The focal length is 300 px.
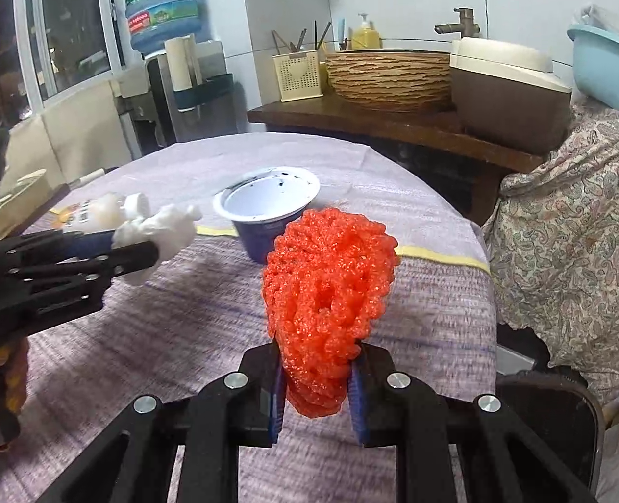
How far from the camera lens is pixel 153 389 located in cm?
17.8

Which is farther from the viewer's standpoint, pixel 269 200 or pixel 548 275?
pixel 548 275

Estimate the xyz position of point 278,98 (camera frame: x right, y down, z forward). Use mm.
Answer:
(-103, -498, 895)

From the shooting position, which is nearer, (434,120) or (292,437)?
(292,437)

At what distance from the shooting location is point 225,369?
0.189m

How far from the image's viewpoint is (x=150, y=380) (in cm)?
18.4

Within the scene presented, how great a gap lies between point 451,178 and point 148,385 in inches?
25.93

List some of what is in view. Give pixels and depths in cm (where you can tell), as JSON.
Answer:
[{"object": "tissue", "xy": [159, 230], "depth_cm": 18.3}, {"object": "orange foam fruit net", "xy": [328, 294]}]

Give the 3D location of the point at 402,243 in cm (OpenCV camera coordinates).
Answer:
(8.3, -0.7, 26.3)

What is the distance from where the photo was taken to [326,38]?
0.929 metres

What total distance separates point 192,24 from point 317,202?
0.899 m

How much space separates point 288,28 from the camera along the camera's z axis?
31.44 inches

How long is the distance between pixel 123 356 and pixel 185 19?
1.006 metres

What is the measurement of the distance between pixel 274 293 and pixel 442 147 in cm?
52.1

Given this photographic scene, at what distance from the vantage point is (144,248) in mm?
178

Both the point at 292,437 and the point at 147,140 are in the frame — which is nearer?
the point at 292,437

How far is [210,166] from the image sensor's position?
18.15 inches

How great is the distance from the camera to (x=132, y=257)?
0.553 ft
